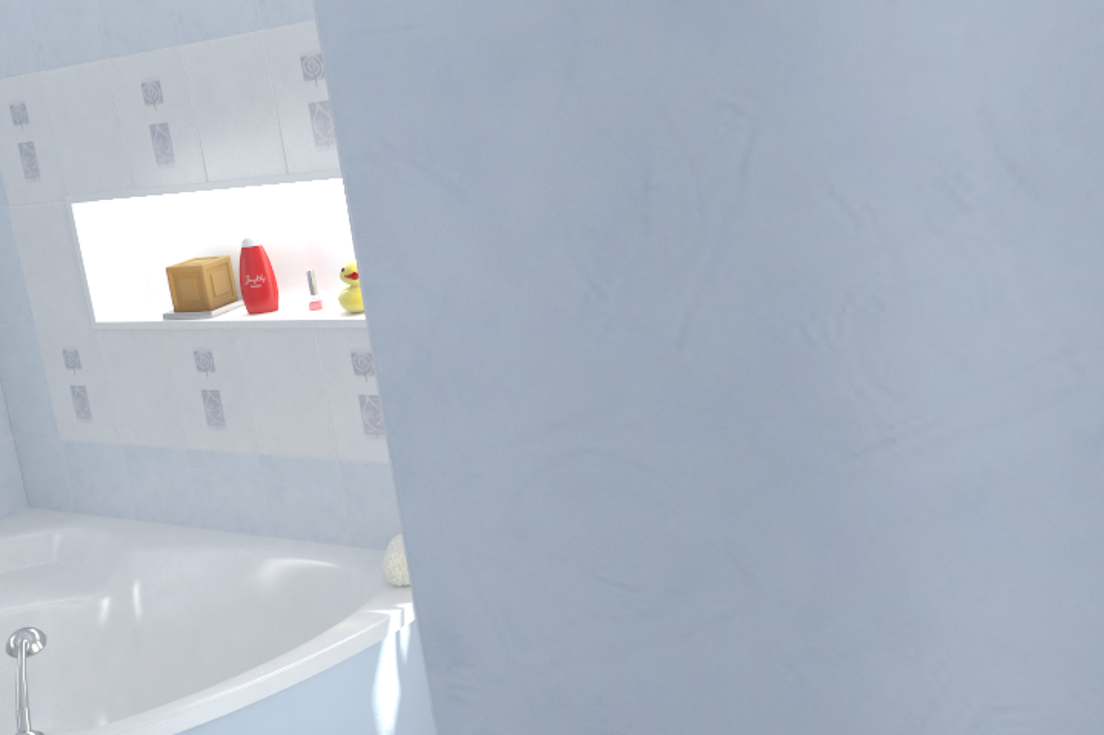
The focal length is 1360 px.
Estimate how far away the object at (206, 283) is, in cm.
345.8
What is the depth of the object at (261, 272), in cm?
331.0
